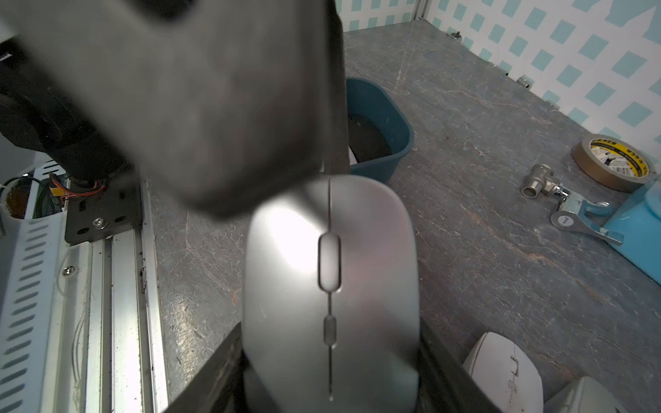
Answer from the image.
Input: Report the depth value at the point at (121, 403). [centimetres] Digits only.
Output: 20.5
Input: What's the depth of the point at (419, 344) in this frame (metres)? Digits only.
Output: 0.081
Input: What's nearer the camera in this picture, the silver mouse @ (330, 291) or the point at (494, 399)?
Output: silver mouse @ (330, 291)
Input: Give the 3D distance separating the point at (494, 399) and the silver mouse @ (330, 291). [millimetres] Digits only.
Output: 213
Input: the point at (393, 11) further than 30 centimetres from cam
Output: yep
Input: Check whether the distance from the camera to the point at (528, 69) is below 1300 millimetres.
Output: yep
